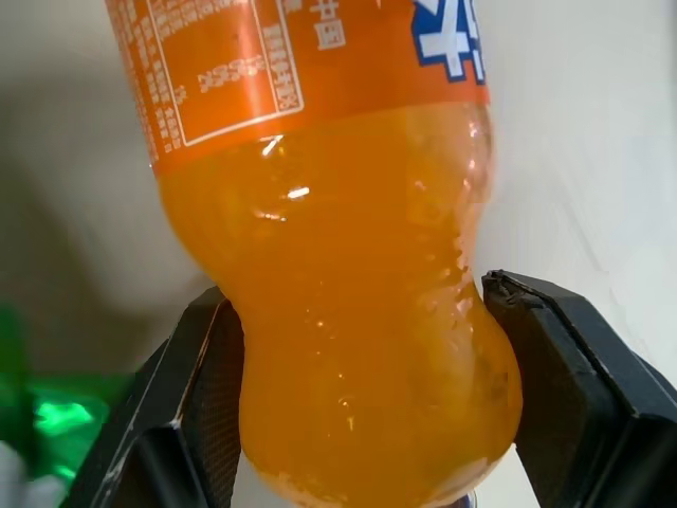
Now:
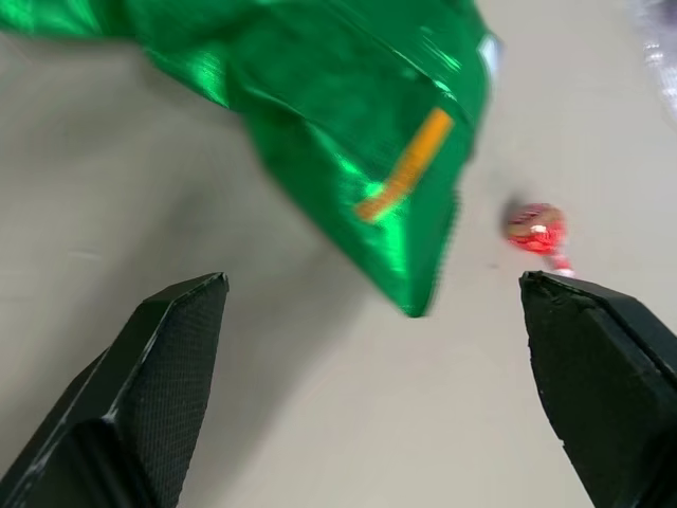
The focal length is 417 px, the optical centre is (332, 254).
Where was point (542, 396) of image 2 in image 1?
on the gripper
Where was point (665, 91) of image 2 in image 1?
out of view
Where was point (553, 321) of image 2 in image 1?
on the gripper
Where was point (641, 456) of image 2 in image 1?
on the gripper
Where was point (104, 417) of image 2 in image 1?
on the gripper
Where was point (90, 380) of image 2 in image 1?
on the gripper
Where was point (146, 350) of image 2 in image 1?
on the gripper
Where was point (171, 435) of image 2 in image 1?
on the gripper
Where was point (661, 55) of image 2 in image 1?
out of view
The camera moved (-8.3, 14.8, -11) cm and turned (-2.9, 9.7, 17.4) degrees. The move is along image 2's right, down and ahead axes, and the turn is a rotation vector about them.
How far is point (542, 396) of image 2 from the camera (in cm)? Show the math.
Same point in image 1: it moves with the camera, so can't triangulate
Depth: about 8.8 cm
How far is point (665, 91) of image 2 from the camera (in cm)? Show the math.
Same point in image 1: out of view, so can't triangulate
Depth: about 28.0 cm
